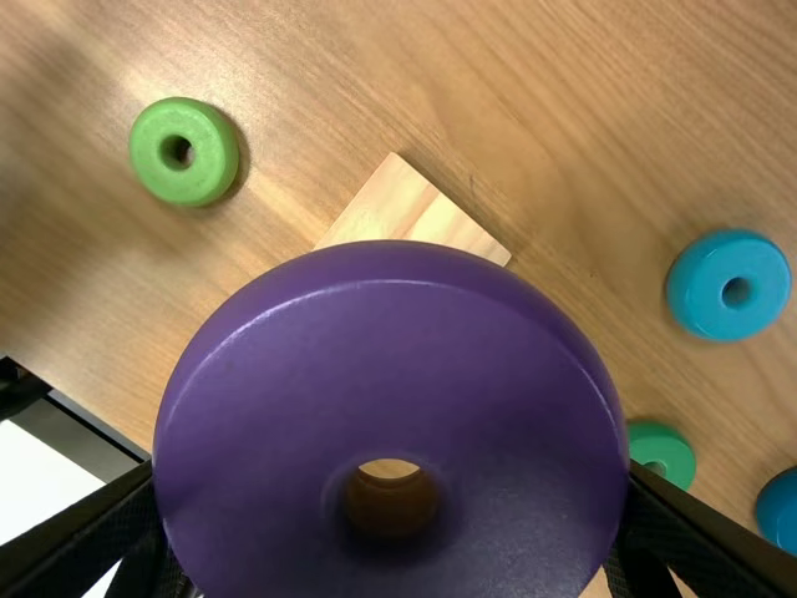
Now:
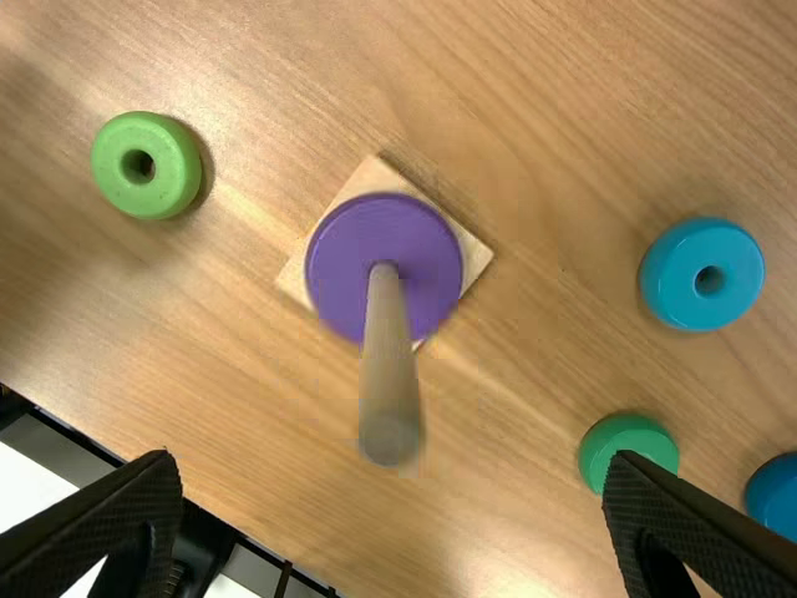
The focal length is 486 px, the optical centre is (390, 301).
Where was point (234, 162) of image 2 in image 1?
[271, 152]
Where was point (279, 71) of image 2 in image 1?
[322, 64]
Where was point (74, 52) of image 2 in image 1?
[116, 35]
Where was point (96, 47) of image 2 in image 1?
[139, 31]
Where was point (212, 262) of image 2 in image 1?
[242, 252]
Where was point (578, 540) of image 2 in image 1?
hidden
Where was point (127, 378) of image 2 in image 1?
[149, 365]
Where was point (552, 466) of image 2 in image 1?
hidden
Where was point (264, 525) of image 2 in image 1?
hidden
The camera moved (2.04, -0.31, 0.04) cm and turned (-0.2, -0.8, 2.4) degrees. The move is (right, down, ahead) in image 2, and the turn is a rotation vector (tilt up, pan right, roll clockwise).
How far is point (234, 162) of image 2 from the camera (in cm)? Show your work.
Match in image 1: (271, 152)
Lens distortion: small
Corrected for the turn = (271, 152) rotated by (0.2, 0.8, -2.4) degrees = (272, 156)
Parallax in x = 272 - 234 = 38 px
Pixels from centre = 272 - 390 = -118 px
Depth = (focal length * move right - pixels from centre * move ahead) / parallax = (486 * 2.04 - (-118) * 0.04) / 38 = (991.44 - (-4.72)) / 38 = 996.16 / 38 = 26.2 cm
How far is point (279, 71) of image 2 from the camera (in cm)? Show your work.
Match in image 1: (322, 64)
Lens distortion: small
Corrected for the turn = (322, 64) rotated by (0.2, 0.8, -2.4) degrees = (319, 65)
Parallax in x = 319 - 279 = 40 px
Pixels from centre = 319 - 390 = -71 px
Depth = (focal length * move right - pixels from centre * move ahead) / parallax = (486 * 2.04 - (-71) * 0.04) / 40 = (991.44 - (-2.84)) / 40 = 994.28 / 40 = 24.9 cm
